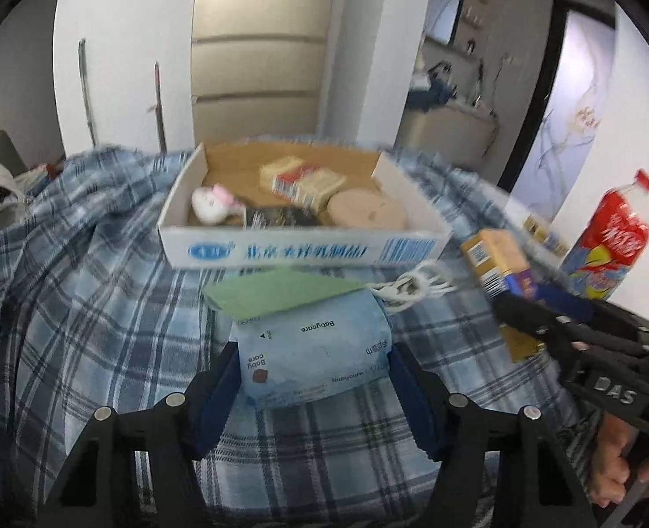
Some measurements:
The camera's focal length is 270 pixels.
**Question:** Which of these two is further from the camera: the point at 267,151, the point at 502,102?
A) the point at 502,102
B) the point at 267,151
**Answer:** A) the point at 502,102

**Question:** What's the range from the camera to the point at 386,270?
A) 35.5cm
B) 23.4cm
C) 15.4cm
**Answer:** B) 23.4cm

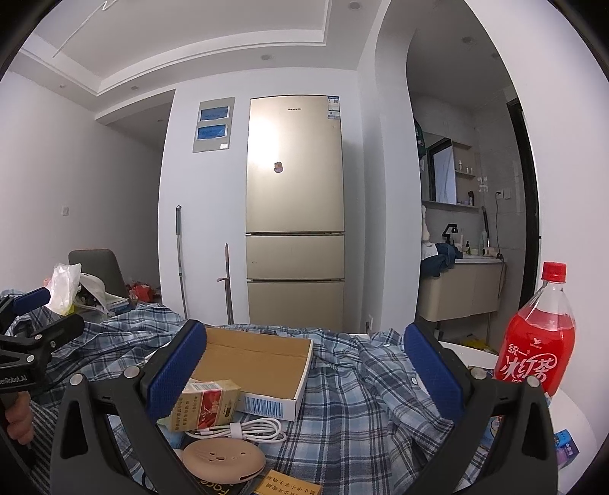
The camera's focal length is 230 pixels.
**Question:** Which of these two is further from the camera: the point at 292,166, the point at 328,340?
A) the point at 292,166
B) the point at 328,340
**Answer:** A) the point at 292,166

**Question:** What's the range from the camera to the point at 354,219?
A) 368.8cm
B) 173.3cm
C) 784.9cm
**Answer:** B) 173.3cm

